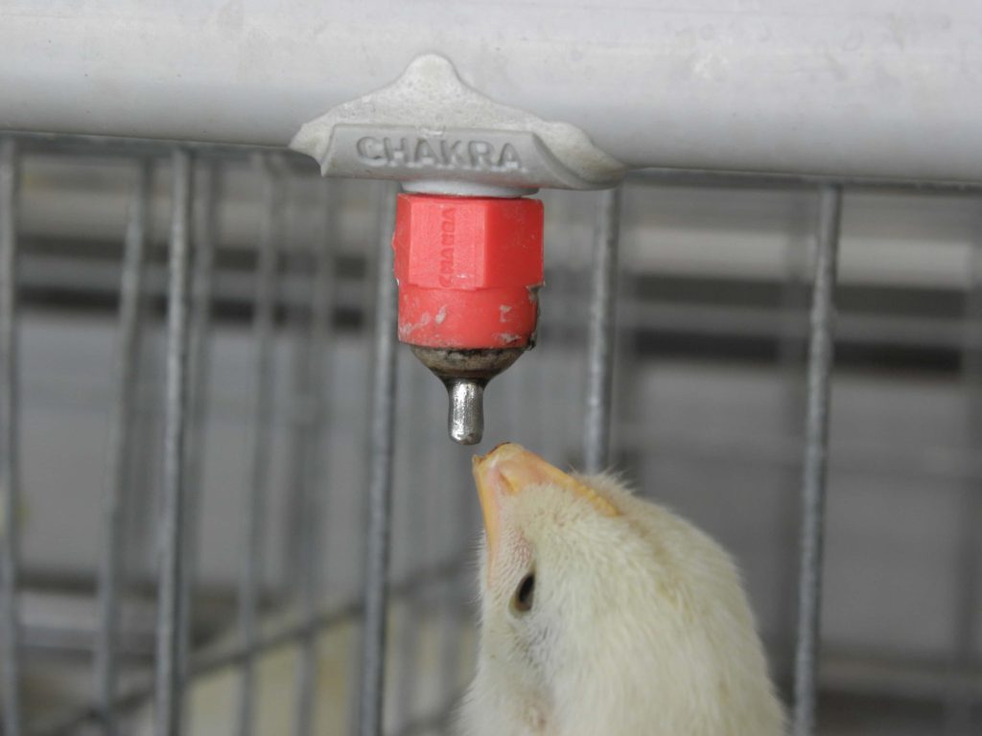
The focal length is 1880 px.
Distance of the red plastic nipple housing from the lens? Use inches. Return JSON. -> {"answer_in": 11.3}
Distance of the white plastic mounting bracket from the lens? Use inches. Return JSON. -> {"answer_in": 10.9}
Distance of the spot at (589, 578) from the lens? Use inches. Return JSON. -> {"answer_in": 13.2}
